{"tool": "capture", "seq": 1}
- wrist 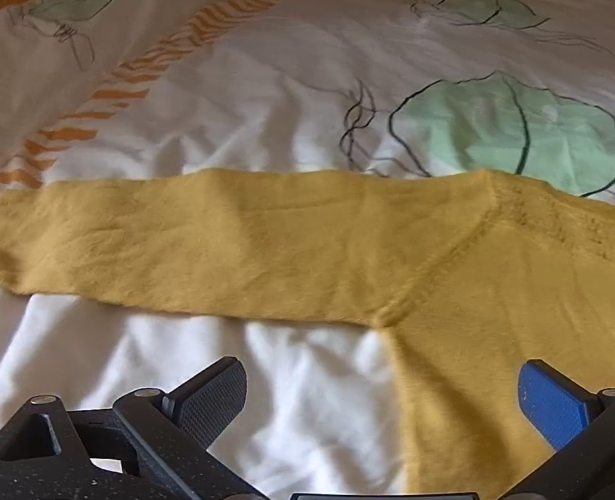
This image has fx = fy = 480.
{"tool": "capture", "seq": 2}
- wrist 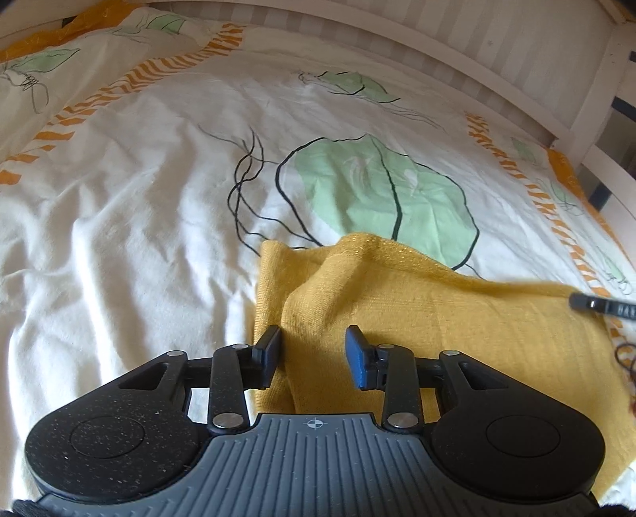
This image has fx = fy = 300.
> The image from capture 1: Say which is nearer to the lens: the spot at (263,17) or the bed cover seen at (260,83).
Looks like the bed cover seen at (260,83).
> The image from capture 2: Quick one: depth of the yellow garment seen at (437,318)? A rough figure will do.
Its depth is about 18 centimetres.
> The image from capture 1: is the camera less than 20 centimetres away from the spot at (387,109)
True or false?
false
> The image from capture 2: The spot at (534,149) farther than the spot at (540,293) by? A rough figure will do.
59 centimetres, approximately.
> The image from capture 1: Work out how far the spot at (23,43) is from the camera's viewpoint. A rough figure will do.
48 centimetres or so.
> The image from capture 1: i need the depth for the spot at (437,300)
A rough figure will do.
Looks like 24 centimetres.
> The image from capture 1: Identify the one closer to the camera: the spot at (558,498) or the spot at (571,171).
Pretty sure it's the spot at (558,498).
